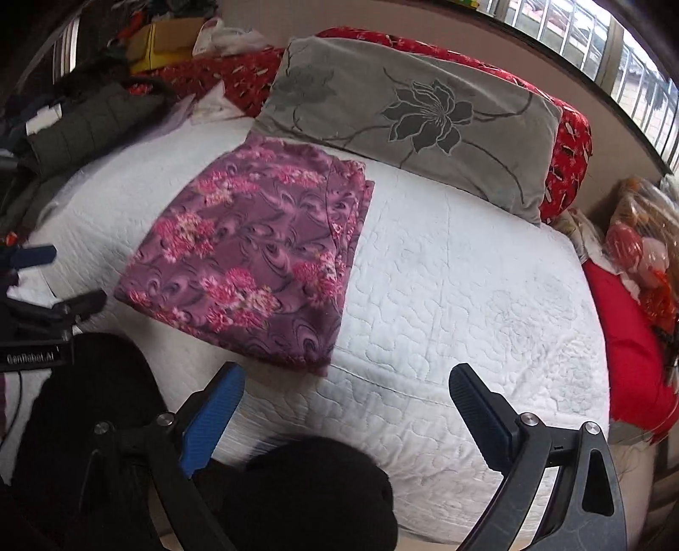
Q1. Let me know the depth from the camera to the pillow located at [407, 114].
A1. approximately 31 cm

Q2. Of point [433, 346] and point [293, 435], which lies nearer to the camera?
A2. point [293, 435]

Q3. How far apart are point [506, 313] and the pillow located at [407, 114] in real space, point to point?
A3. approximately 30 cm

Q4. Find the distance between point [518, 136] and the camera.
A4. approximately 29 cm

